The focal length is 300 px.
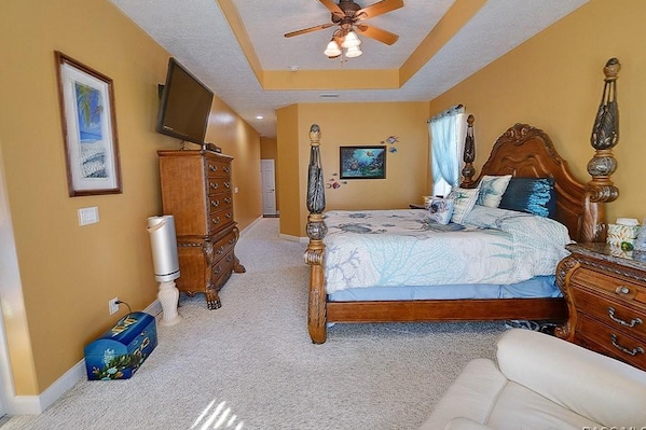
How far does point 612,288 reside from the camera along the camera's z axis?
172cm

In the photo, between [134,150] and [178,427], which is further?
[134,150]

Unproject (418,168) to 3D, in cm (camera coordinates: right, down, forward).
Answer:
(180, -87, 560)

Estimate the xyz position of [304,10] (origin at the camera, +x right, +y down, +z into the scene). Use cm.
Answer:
(-18, -198, 286)

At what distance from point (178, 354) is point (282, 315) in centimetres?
92

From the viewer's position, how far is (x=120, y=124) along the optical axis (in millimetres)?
2392

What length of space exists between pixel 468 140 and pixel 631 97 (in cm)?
190

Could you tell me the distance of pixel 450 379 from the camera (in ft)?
6.17

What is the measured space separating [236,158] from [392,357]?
16.6 ft

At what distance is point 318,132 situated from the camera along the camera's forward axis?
2.20 metres

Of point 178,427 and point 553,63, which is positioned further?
point 553,63

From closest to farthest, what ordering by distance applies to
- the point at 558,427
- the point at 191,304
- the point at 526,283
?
the point at 558,427, the point at 526,283, the point at 191,304

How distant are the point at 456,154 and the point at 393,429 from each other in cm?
386

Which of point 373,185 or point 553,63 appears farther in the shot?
point 373,185

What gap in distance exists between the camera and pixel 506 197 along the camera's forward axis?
2.90 m

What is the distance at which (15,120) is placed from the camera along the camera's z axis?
1.52 m

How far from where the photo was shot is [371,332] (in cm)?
248

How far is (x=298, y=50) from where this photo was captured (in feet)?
12.2

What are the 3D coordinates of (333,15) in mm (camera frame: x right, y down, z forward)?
(94, -1815, 2693)

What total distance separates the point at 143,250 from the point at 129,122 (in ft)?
3.80

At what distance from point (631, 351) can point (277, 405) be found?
1940mm

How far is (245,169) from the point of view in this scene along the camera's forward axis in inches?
274

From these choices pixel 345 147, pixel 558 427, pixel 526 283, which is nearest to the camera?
pixel 558 427
